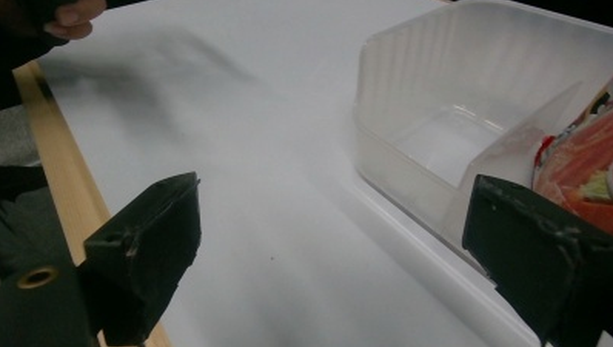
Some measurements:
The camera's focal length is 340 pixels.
Input: How far is it from the spot at pixel (590,90) over to the spot at pixel (415,108)?
A. 1.2 inches B. 2.3 inches C. 4.4 inches
Output: C.
Input: Which is at a greater distance from the camera, the spot at pixel (558,107) or the spot at pixel (350,138)?
A. the spot at pixel (350,138) B. the spot at pixel (558,107)
Output: A.
Input: Is the spot at pixel (415,108) located more distant from the camera compared to the spot at pixel (538,117)?
A. Yes B. No
Output: A.
Input: Work out how far the spot at pixel (111,187) is from the camera's viewpoint.
A. 20.1 inches B. 9.8 inches
Output: B.
Input: Depth of the spot at pixel (590,90) from the viewer?
A. 4.8 inches B. 8.8 inches C. 29.5 inches D. 16.1 inches
Output: B.
Input: Find the depth of the spot at pixel (117,275).
A. 3.9 inches B. 2.4 inches
Output: B.
Input: Measure the spot at pixel (111,187) to the spot at pixel (350,138), straight line.
A. 3.8 inches B. 7.6 inches
Output: B.
